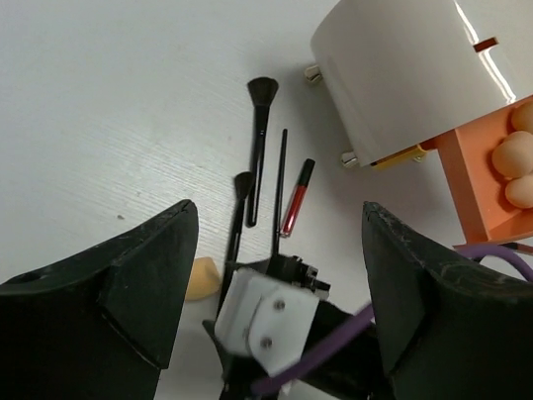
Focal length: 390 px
Which side would I find the small peach egg-shaped sponge at pixel column 527, row 191 on relative to my fingers, left or right?
right

find the forward offset of the small peach egg-shaped sponge at pixel column 527, row 191 from the fingertips along the approach axis
143 millimeters

